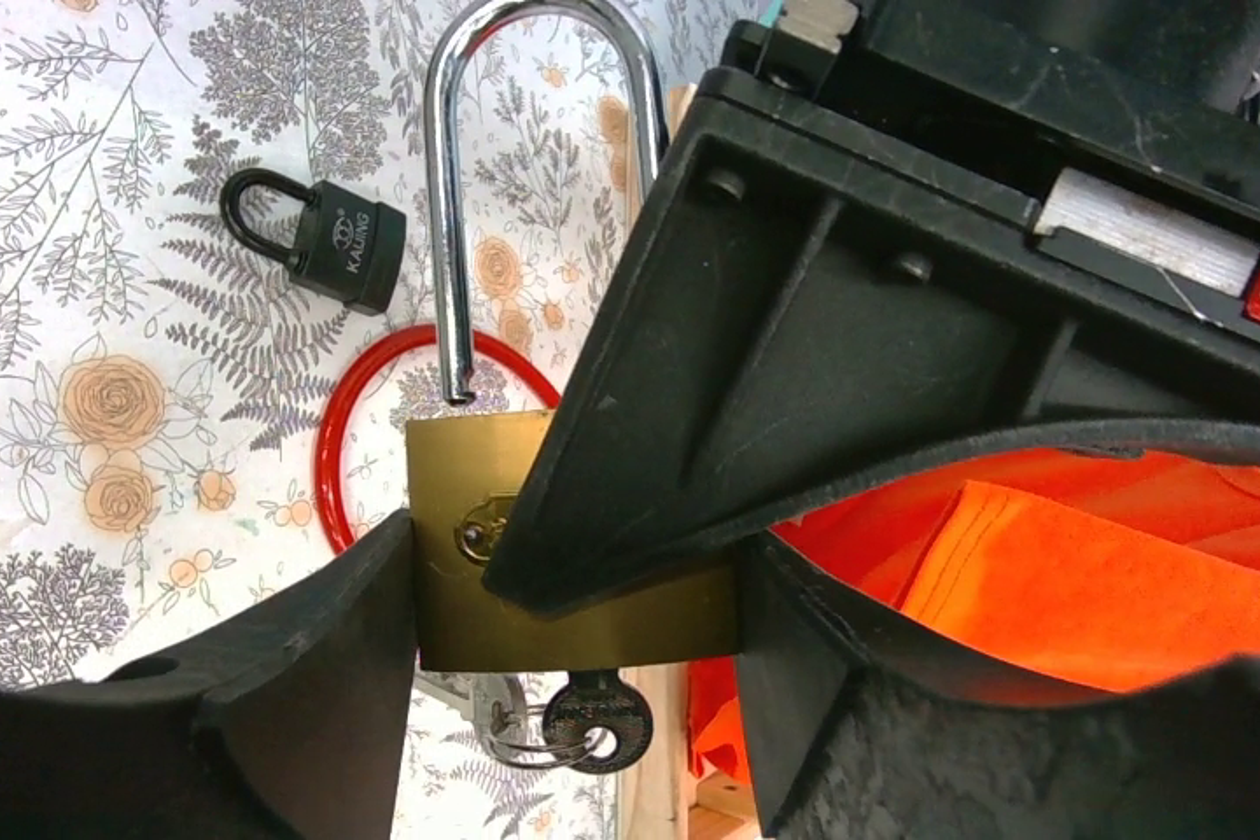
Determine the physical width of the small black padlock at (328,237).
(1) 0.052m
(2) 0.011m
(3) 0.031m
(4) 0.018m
1
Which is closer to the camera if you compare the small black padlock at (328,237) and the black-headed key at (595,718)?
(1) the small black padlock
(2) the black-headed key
2
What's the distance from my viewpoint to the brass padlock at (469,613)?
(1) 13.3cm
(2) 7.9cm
1
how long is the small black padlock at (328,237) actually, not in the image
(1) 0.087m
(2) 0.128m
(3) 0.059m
1
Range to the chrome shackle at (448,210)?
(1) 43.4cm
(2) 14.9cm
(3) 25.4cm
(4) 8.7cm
2
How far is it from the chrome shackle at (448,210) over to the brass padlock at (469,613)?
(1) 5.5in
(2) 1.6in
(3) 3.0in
3
